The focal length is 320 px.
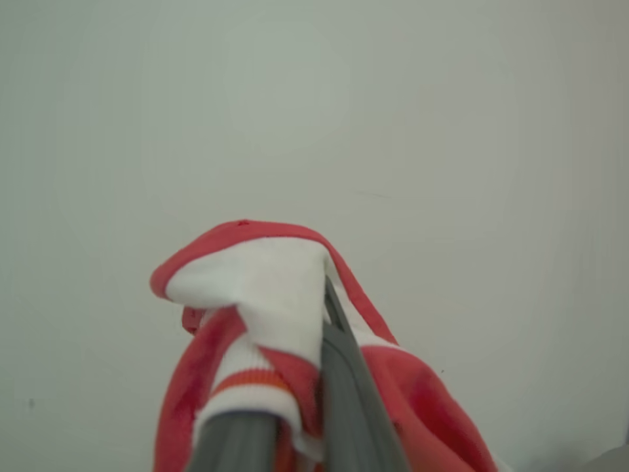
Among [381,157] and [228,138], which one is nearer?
[228,138]

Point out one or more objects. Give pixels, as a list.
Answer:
- jersey (256, 281)

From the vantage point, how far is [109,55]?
34.6 centimetres

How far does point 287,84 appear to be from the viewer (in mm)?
395

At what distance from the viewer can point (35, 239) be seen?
33.3 centimetres

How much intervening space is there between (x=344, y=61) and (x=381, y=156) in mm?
127

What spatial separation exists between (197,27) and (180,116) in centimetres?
10.5

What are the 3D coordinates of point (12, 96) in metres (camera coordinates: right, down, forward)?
(-0.324, -0.151, 0.329)

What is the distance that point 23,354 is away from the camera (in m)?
0.33

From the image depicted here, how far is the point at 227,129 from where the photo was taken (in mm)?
375

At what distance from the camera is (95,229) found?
0.35 metres

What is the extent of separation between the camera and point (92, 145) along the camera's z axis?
0.34 m

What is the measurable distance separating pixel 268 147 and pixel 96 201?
201 mm

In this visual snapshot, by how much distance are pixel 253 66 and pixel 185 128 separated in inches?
4.25

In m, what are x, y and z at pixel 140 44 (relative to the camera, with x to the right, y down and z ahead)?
(-0.193, -0.212, 0.355)

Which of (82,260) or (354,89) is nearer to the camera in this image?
(82,260)

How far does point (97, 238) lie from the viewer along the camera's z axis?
346 mm
